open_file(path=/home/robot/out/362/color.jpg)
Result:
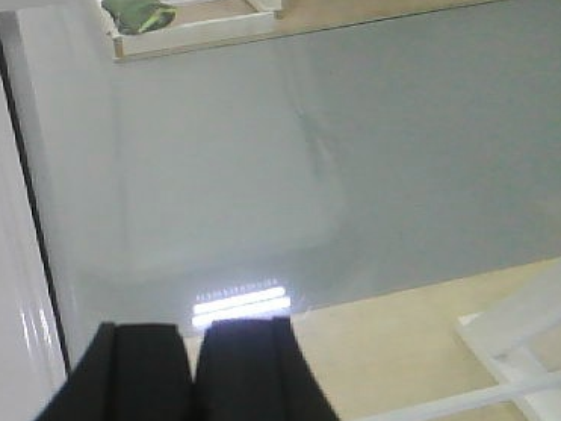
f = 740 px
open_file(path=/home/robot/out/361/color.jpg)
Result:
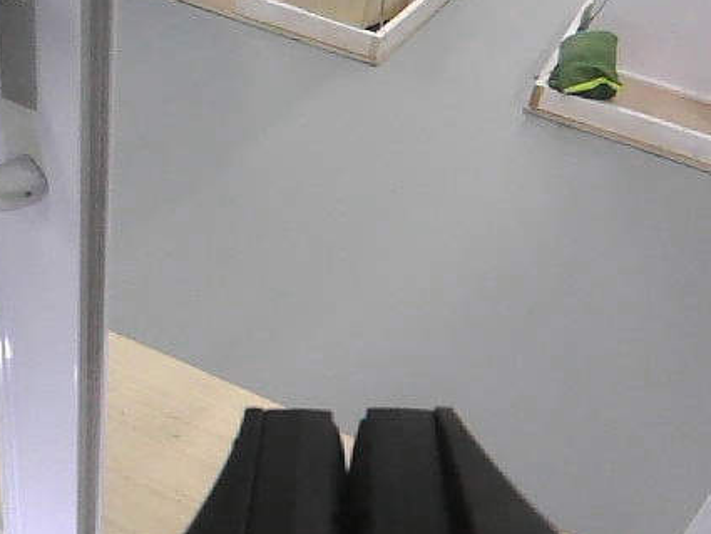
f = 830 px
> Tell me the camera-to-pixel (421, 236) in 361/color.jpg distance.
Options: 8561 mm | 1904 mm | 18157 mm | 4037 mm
1904 mm
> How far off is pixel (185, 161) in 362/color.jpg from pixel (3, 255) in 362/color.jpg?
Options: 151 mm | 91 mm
151 mm
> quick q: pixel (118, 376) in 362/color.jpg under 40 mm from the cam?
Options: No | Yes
No
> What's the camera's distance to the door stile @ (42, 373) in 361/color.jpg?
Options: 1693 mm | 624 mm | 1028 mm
624 mm
